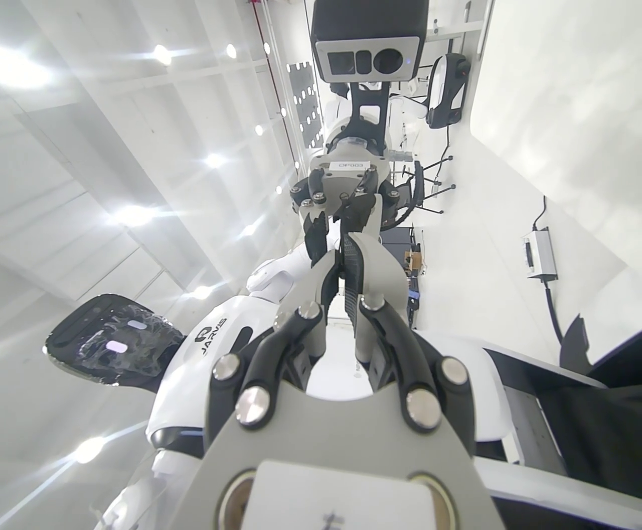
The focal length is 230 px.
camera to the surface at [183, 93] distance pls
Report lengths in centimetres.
426.2
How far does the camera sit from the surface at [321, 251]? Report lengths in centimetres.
15.4
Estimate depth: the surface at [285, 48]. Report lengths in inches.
239.6
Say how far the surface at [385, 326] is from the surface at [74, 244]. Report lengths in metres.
4.839
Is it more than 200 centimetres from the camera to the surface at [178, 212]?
yep
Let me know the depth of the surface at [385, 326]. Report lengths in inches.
3.0
